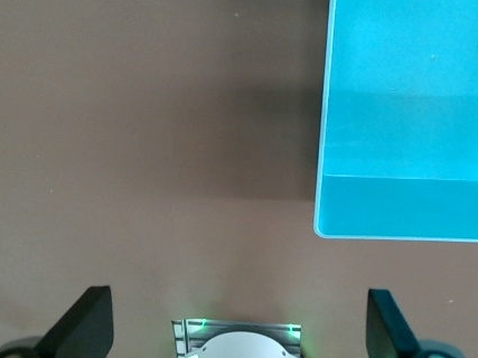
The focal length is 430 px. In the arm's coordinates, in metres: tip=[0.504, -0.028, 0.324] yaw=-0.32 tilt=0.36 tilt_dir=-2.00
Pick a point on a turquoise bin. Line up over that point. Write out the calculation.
Turquoise bin: pixel (477, 37)
Spot straight below the gripper: (271, 57)
Offset right in the picture ≈ 0.208 m
Offset up in the picture ≈ 0.023 m
Picture right, in the arm's axes = (cos(yaw), sin(yaw)) = (cos(-0.32), sin(-0.32)) = (0.949, -0.315)
Picture up, in the arm's axes = (-sin(yaw), cos(yaw)) = (0.315, 0.949)
Move = offset right · picture right + offset up · picture up = 0.208 · (0.949, -0.315) + 0.023 · (0.315, 0.949) = (0.205, -0.044) m
Goal = tip + move = (0.504, -0.028) + (0.205, -0.044) = (0.709, -0.072) m
Length of the move = √(0.205² + (-0.044)²) = 0.210 m
Lined up before the move (within 0.02 m)? 0.210 ≥ 0.02, so no
